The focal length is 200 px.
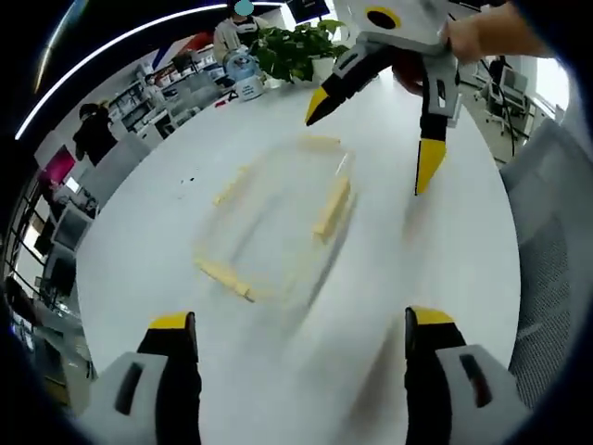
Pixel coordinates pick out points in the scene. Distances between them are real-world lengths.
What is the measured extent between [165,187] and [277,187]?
1.074ft

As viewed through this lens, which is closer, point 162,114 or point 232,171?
point 232,171

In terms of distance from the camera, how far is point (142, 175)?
54.5 centimetres

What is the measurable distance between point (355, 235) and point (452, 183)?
17.9 cm

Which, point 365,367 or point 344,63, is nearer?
point 365,367

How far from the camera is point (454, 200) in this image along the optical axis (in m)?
0.204

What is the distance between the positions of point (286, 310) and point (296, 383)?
2.98 inches

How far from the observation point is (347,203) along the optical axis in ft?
0.792

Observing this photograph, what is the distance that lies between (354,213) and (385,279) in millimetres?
89

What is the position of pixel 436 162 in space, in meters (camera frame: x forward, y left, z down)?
(0.120, -0.106, -0.046)

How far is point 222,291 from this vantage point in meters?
0.205

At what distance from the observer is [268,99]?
0.607 m

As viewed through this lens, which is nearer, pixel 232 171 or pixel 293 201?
pixel 293 201

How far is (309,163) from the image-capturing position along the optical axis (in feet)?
1.012

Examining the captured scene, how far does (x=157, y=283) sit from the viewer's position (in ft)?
0.765

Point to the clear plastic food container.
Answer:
[277, 217]

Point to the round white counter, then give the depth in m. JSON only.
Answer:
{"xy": [444, 260], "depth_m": 0.167}

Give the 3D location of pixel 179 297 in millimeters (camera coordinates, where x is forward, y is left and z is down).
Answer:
(212, 161, 100)

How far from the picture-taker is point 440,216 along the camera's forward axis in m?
0.198
